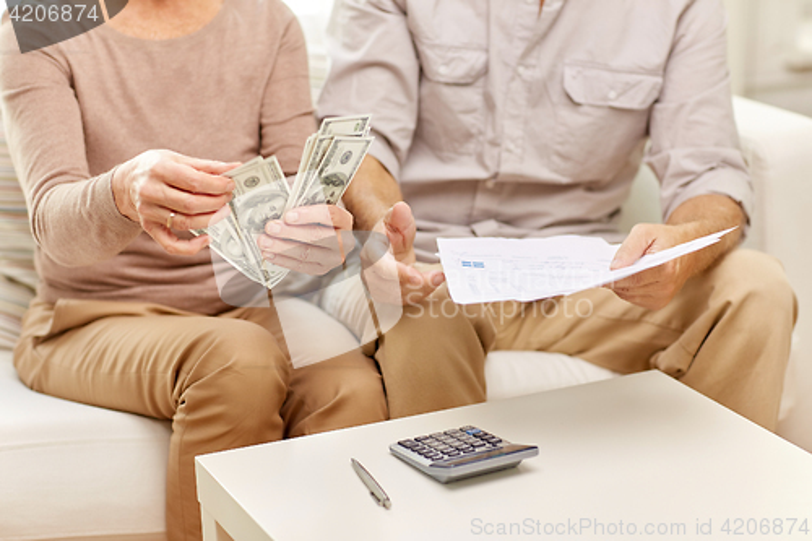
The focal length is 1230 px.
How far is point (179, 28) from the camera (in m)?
1.440
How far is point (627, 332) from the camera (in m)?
1.514
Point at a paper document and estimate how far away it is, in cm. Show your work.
Pixel: (541, 267)
Opposite edges: (447, 273), (733, 228)
Apparent size = sqrt((733 - 447)**2 + (273 - 228)**2) = 290 px
Actual size ~ 28.0 cm
Distance from the camera = focal length * actual size / apparent size = 1230 * 28.0 / 290 = 118.8 cm
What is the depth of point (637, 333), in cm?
150.7
